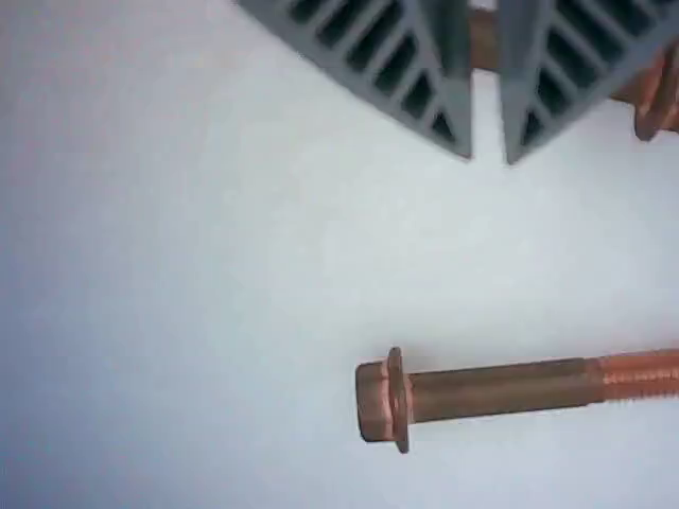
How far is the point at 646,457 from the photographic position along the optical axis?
17.2cm

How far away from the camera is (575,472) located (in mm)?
170

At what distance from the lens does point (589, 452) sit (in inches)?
6.81

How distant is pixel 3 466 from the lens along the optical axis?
0.170 m

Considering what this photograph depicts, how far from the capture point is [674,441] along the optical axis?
0.175 meters

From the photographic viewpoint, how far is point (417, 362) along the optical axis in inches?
7.49
